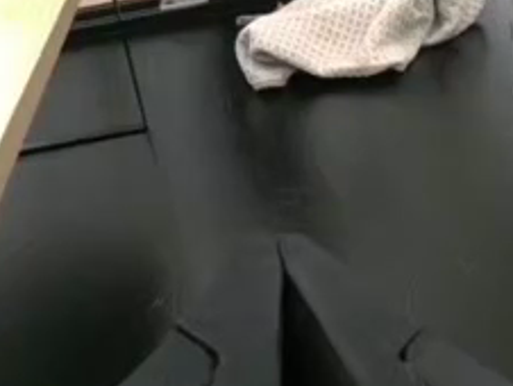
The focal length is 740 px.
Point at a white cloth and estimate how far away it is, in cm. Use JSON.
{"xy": [357, 26], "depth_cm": 56.2}
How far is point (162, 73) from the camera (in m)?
0.637
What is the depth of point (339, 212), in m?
0.413
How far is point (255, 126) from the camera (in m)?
0.522
